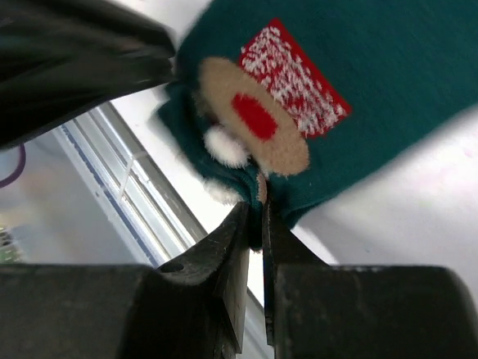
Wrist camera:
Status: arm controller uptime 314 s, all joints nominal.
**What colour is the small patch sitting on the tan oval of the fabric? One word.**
Red

**Figure out whether the point at (393,61) lies left or right of the hand.**
Horizontally, the point at (393,61) is offset from the gripper to the right.

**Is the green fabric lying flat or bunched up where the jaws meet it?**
It's bunched up where the jaws pinch it.

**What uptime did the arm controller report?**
The arm controller reported an uptime of 314 s.

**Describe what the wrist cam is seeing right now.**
Black gripper jaws are pinching a dark green piece of fabric with a red speckled patch, a tan patch and a small white tuft on it. Behind it is a pale, white-looking surface with a metallic rail-like edge on the left. Another dark, blurry part sticks in from the upper left.

